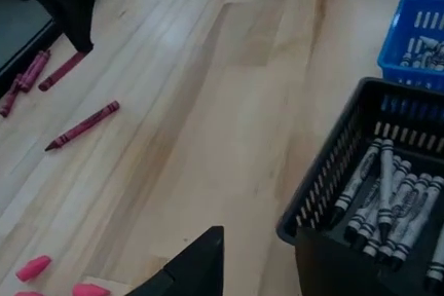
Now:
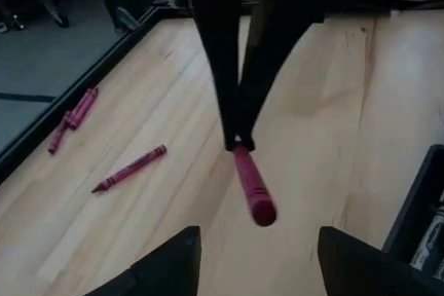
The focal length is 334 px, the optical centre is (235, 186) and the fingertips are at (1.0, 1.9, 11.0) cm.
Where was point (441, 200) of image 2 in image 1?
[376, 133]
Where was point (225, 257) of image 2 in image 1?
[173, 198]
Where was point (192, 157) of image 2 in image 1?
[145, 110]
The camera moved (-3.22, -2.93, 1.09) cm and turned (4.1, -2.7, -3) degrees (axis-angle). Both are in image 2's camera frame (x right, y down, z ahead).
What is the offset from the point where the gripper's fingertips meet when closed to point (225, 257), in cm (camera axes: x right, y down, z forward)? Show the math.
Same point in image 1: (173, 198)
Lens distortion: small
Corrected for the turn = (173, 198) rotated by (-4.1, 2.7, 3) degrees = (188, 219)
Parallax in y = 219 - 257 = -38 px
Pixels from centre = 219 - 186 = 33 px
Depth = (focal length * move down - pixels from centre * move ahead) / parallax = (334 * (-2.93) - 33 * 1.09) / (-38) = (-978.62 - 35.97) / (-38) = -1014.59 / (-38) = 26.7 cm
Right of the camera = (x - centre x) * depth / focal length = (225 - 235) * 26.7 / 334 = -0.8 cm
Down from the camera = (y - centre y) * depth / focal length = (257 - 186) * 26.7 / 334 = 5.7 cm
From the fingertips = (right, down, depth) - fingertips = (-0.8, 5.7, 26.7) - (1.0, 1.9, 11.0) = (-1.8, 3.8, 15.7) cm
Between the fingers? no
